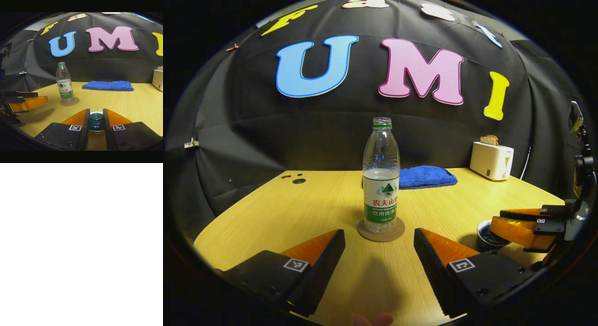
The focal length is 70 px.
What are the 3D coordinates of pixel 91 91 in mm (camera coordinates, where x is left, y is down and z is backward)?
(-58, 72, -410)

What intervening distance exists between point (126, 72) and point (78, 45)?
19.29 inches

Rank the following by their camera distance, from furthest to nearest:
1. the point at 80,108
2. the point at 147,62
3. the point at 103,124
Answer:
the point at 147,62 > the point at 80,108 > the point at 103,124

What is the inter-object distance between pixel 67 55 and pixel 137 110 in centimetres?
70.8

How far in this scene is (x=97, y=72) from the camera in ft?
1.913

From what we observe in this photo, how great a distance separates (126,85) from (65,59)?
61.2cm

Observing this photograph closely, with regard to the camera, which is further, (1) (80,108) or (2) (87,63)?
(2) (87,63)

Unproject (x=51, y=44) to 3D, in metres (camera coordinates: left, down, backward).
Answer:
(0.368, -0.464, -0.580)

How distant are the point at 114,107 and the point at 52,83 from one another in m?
0.862

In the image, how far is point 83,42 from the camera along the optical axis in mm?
492

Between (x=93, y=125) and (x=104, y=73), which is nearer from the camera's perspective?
(x=93, y=125)

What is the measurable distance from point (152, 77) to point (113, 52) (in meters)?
0.421

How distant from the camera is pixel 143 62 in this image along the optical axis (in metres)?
0.336

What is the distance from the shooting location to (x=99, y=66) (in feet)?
1.787

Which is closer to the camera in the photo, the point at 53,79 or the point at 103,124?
the point at 103,124

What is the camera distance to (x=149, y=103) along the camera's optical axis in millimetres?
157

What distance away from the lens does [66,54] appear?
0.615m

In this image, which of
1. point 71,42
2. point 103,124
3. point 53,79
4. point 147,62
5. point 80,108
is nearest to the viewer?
point 103,124

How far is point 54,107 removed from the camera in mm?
272

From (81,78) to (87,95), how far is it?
0.346 metres

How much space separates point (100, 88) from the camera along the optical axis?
415 mm

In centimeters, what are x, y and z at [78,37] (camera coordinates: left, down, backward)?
(5.7, -45.0, -47.7)

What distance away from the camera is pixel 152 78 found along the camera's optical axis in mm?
333
